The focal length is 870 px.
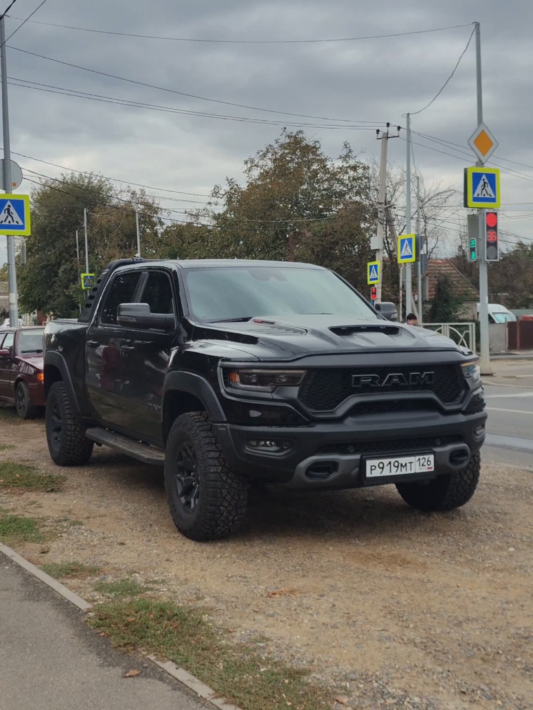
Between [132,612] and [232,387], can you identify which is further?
[232,387]

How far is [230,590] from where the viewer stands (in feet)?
14.8

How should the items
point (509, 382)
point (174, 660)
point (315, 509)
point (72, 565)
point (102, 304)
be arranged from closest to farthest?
point (174, 660) → point (72, 565) → point (315, 509) → point (102, 304) → point (509, 382)

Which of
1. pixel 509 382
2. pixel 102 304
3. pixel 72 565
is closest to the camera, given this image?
pixel 72 565

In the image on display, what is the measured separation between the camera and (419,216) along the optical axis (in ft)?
147

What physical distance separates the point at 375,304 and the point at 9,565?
12.1 ft

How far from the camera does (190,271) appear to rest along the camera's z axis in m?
6.57

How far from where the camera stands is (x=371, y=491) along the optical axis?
7156mm

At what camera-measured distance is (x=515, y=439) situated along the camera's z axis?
407 inches

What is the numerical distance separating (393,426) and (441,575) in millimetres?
935

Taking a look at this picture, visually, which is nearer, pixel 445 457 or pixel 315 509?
pixel 445 457

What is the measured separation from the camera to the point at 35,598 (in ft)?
14.5

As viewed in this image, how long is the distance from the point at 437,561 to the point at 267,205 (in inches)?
1817

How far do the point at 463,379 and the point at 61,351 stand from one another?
4.26 m

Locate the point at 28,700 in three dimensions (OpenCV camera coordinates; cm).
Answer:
(-89, 129, 325)

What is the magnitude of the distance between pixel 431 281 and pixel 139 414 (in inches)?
1518

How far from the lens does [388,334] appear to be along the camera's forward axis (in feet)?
18.8

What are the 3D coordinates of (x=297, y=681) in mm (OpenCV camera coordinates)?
(118, 1252, 3328)

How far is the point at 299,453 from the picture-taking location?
200 inches

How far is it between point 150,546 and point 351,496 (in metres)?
2.02

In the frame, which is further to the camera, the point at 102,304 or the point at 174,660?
the point at 102,304

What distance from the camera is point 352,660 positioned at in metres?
3.55

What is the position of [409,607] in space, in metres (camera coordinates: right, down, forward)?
(0.69, 1.23, 4.23)
